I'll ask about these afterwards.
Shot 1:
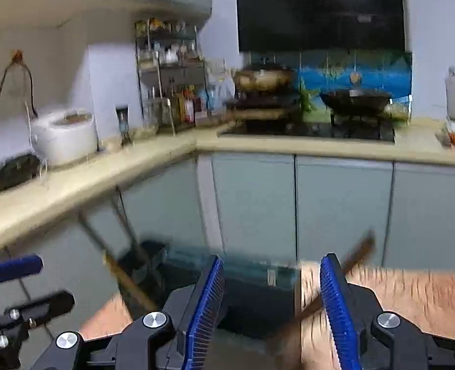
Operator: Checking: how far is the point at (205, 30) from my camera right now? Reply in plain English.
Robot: The distance between the camera and the point at (205, 30) comes out to 166 cm.
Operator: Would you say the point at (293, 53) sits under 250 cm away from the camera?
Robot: Yep.
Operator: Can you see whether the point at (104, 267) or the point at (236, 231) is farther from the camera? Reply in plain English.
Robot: Comparing the point at (236, 231) and the point at (104, 267), the more distant object is the point at (236, 231).
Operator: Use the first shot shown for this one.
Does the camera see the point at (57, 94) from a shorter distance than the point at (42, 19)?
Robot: Nope.
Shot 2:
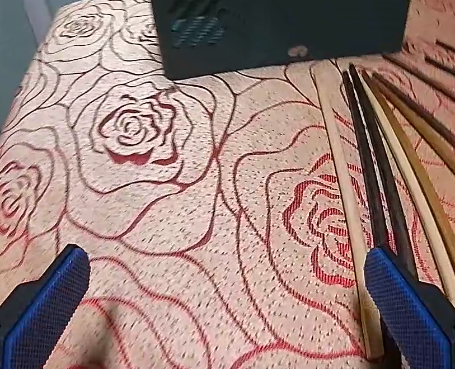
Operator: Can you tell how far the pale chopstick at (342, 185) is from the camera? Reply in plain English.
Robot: The scene depth at the pale chopstick at (342, 185) is 17 cm.
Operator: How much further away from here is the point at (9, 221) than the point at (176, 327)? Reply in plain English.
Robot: The point at (9, 221) sits deeper in the scene than the point at (176, 327), by 4 cm.
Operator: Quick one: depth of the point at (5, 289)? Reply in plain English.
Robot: The camera is separated from the point at (5, 289) by 14 cm.
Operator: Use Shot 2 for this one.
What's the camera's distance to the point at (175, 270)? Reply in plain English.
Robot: The point at (175, 270) appears at a camera distance of 15 cm.
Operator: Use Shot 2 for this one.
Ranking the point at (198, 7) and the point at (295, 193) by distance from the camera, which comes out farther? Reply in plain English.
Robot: Between the point at (198, 7) and the point at (295, 193), the object deeper in the scene is the point at (198, 7).
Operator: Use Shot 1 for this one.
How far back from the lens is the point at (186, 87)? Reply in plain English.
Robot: The distance from the camera to the point at (186, 87) is 160 cm.
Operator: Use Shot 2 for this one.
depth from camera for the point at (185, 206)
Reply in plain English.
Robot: The distance from the camera to the point at (185, 206) is 17 cm.
